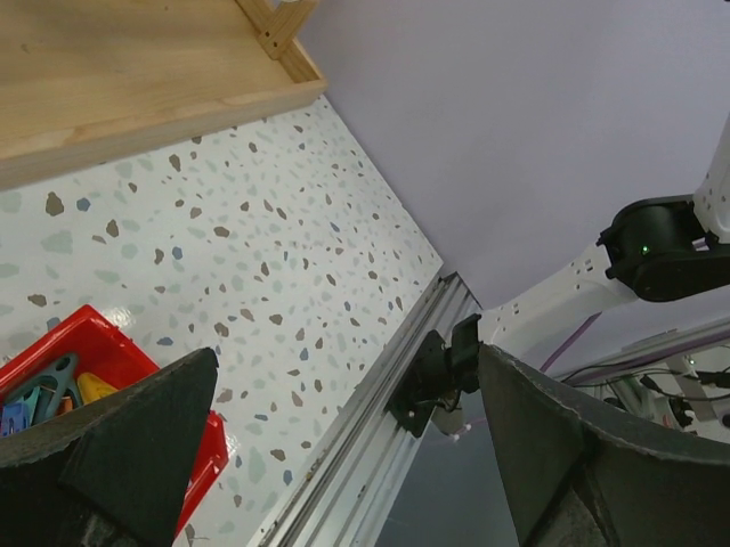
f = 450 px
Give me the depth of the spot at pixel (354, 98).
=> around 86.5 centimeters
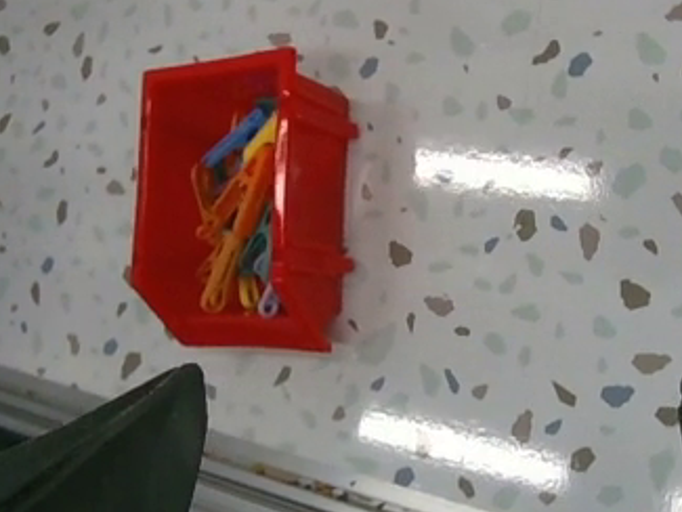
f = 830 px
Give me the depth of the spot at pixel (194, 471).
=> around 14.6 centimeters
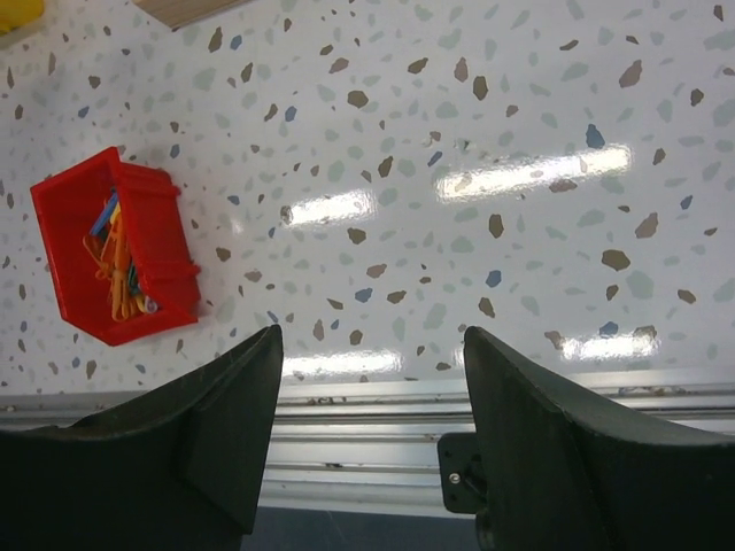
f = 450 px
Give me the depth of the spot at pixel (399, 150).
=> around 41.5 centimeters
